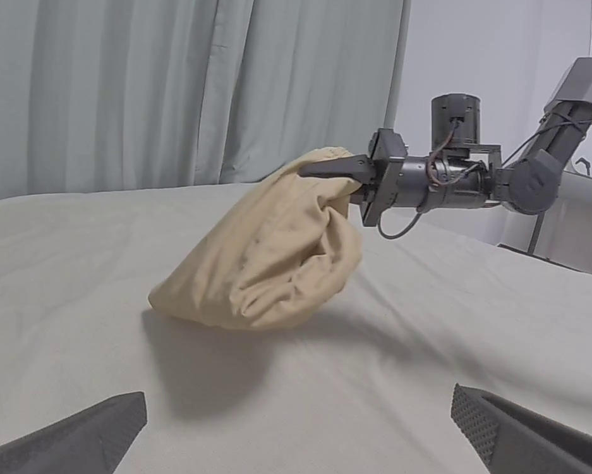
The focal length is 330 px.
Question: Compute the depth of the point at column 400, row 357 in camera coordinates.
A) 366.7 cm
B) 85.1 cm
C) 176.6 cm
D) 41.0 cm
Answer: D

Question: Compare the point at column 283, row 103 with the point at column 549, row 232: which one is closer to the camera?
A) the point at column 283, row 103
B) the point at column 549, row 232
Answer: A

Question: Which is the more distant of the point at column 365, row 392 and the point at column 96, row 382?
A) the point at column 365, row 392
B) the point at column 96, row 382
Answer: A

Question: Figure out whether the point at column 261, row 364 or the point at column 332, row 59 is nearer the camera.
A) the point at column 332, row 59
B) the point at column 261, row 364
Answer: B

